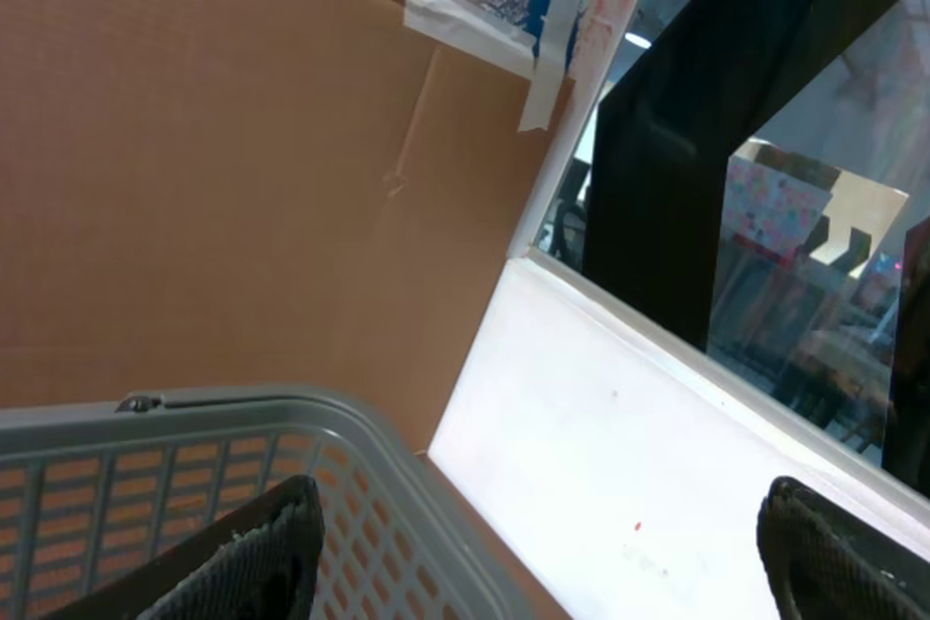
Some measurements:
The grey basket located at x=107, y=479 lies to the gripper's left.
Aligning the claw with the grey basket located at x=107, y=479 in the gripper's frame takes 29 cm to the left and 19 cm down.
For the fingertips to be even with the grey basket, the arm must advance 21 cm.
